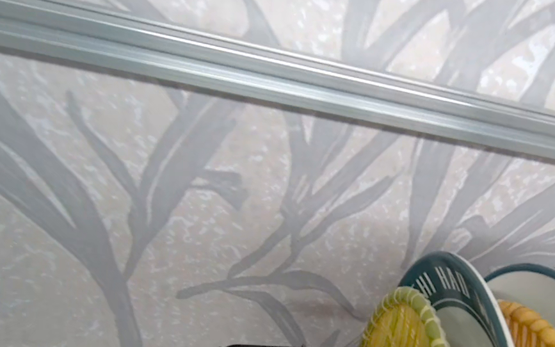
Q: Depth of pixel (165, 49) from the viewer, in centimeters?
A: 34.1
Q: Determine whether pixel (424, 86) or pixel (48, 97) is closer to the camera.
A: pixel (424, 86)
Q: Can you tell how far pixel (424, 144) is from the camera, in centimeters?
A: 38.9
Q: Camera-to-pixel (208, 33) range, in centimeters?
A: 35.1
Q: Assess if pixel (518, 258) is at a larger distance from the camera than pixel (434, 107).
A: yes
